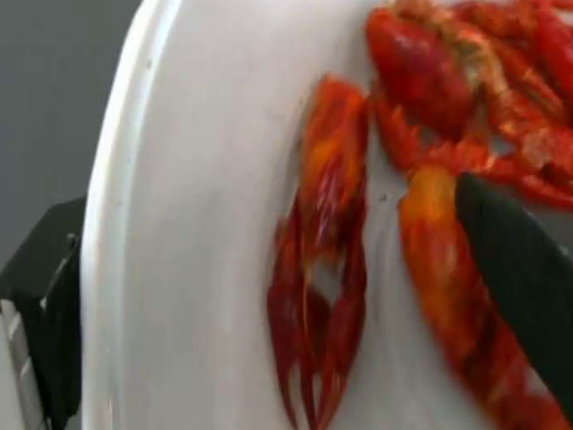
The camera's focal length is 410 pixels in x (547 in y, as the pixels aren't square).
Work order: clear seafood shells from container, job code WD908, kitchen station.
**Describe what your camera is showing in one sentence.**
Several red and orange crayfish or crayfish pieces lie in a white container, with dark gripper parts at the edges of the view.

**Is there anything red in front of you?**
Yes, there is.

**Farther one, the spot at 418,99 or the spot at 491,413?**
the spot at 418,99

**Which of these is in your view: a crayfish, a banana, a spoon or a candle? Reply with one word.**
Crayfish

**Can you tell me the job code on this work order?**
WD908

**If you stretched a string from the spot at 7,428 straight to the red shells seen at 508,101, how long would it be? In mm, please.**
174 millimetres

**Camera-to-red shells seen at 508,101 range? In mm, please.**
162 millimetres

